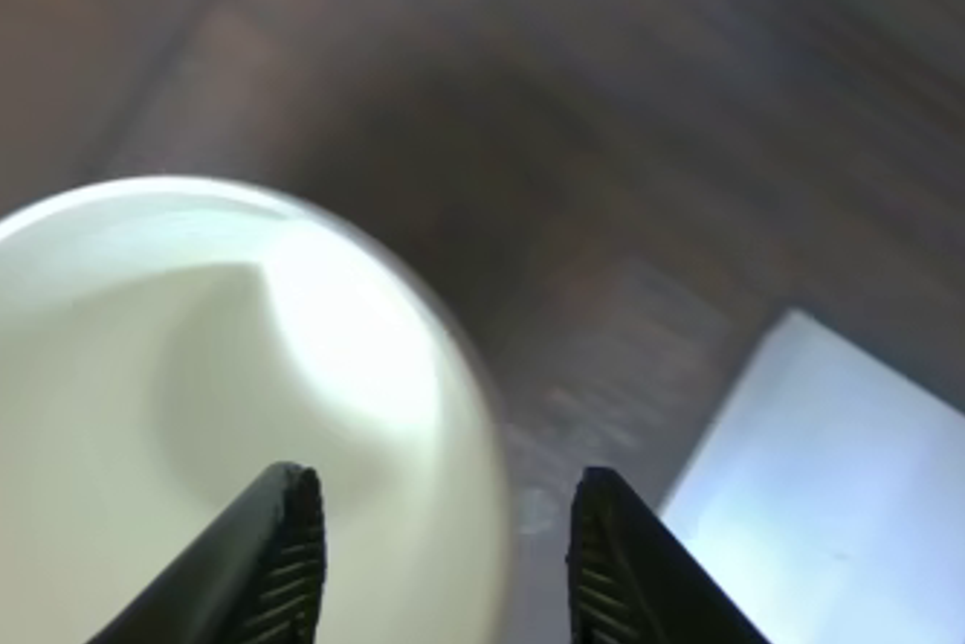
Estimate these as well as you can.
Tell me how much farther the gripper must advance to line up with the white cup at (169, 335). Answer in inches. Answer in JSON.
Answer: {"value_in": 3.1}
how far left or right do the fingers have to go to be in line with the white cup at (169, 335)
Answer in inches. Answer in JSON. Positive means right.
Answer: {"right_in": -2.0}
